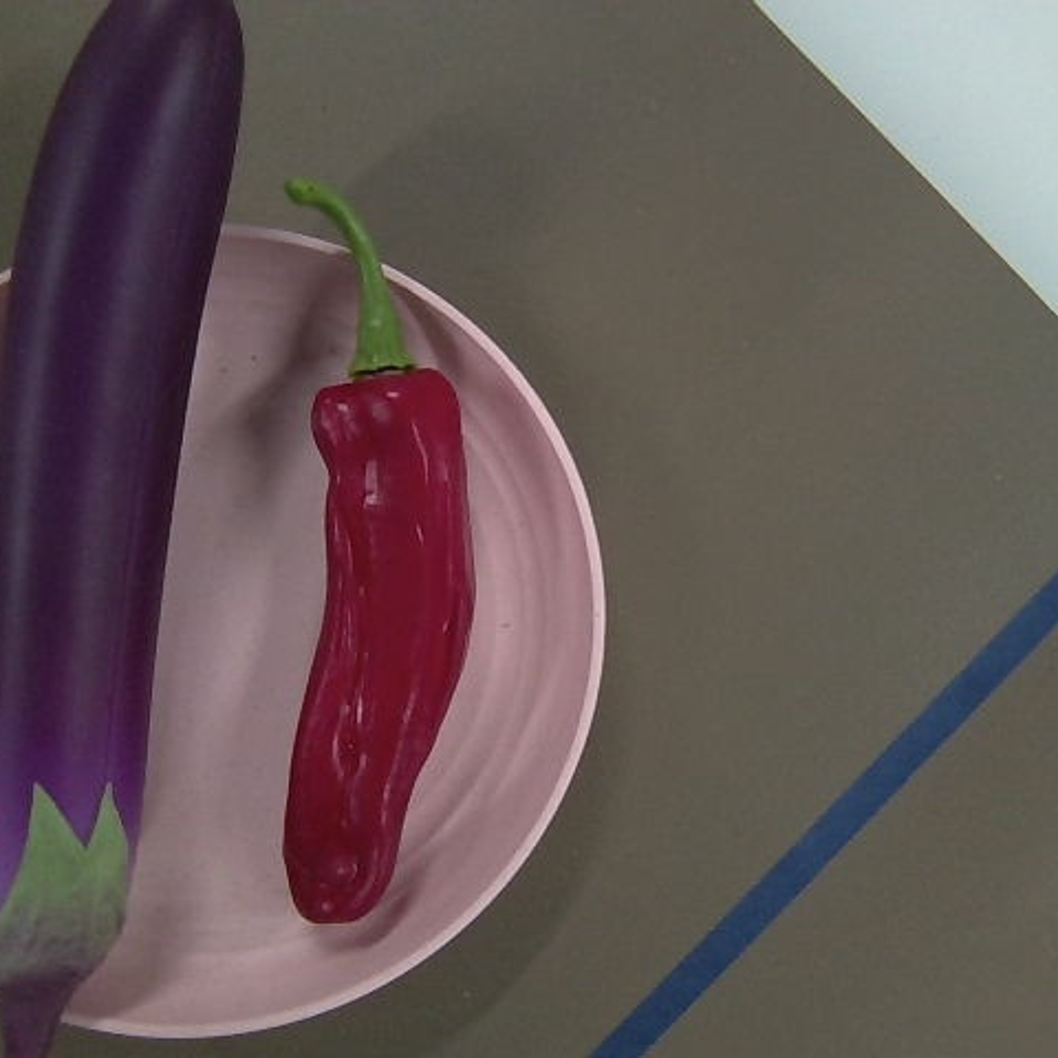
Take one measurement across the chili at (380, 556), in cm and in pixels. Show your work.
Actual size: about 15.3 cm
Endpoints: (379, 900), (381, 272)
Apparent size = sqrt((381 - 379)^2 + (900 - 272)^2) = 628 px
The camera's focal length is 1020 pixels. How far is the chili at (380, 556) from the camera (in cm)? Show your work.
Depth = focal length * actual size / apparent size = 1020 * 15.3 / 628 = 24.9 cm
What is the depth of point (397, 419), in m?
0.240
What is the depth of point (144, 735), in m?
0.237
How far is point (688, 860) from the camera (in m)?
0.279
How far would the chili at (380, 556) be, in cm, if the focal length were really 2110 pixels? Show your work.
Depth = focal length * actual size / apparent size = 2110 * 15.3 / 628 = 51.4 cm
